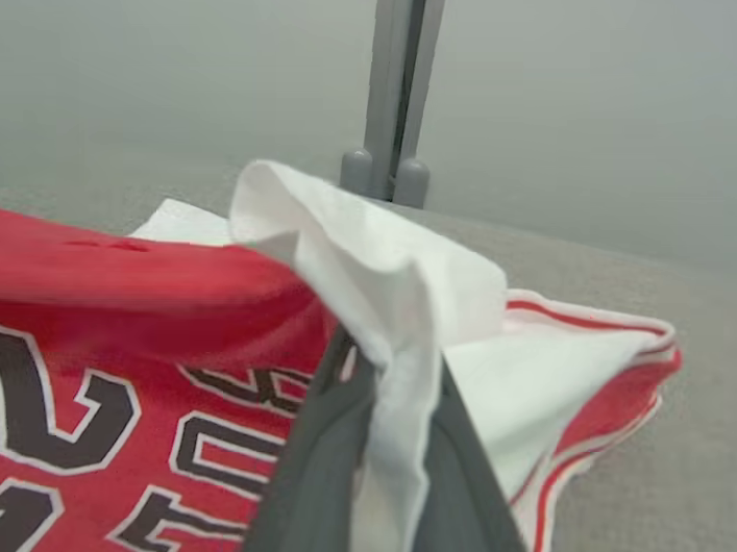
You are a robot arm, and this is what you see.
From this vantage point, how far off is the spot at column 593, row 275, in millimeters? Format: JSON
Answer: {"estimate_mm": 320}
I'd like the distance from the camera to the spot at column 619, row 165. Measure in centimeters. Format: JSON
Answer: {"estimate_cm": 53.2}
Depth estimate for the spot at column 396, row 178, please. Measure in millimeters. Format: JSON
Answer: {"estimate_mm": 615}
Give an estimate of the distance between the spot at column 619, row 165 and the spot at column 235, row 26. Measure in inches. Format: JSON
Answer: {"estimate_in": 17.0}
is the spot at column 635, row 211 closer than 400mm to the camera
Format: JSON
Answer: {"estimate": false}
